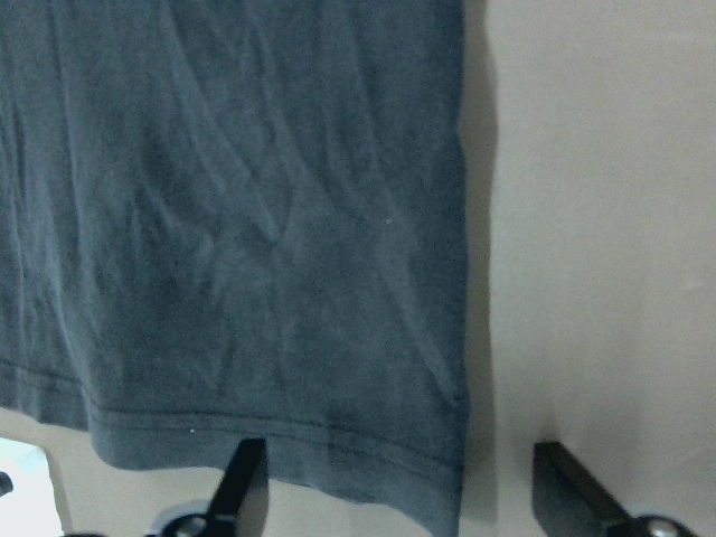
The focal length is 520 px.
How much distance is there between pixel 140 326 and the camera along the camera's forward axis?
181mm

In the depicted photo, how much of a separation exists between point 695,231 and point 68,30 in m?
0.192

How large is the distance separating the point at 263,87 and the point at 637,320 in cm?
11.9

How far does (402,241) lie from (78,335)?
0.421ft

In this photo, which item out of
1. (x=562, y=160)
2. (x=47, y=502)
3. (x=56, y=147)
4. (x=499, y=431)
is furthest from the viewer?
(x=47, y=502)

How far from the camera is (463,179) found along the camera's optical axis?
0.447 ft

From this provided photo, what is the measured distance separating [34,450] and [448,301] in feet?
0.652

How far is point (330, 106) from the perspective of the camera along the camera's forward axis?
14.2 cm

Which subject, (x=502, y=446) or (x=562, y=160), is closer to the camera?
(x=562, y=160)

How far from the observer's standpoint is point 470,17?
0.129 meters

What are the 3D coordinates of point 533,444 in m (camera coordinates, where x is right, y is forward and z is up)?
(0.050, 0.149, -0.051)

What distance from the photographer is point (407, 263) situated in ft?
0.477

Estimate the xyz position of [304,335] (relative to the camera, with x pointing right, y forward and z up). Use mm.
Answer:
(-17, 163, -22)

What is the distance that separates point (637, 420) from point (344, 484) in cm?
9.1

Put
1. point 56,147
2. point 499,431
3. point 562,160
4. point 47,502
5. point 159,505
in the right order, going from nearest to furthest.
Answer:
point 562,160 < point 499,431 < point 56,147 < point 159,505 < point 47,502

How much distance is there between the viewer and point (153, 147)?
0.165 m

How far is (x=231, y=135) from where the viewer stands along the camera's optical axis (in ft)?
0.508

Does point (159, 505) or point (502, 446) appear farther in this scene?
point (159, 505)

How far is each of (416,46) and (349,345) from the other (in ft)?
0.284

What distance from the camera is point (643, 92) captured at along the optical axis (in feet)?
0.392

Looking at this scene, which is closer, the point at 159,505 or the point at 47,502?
the point at 159,505

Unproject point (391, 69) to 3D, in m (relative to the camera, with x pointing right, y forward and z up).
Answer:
(0.008, 0.134, 0.051)

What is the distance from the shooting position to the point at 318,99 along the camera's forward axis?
14.3 centimetres
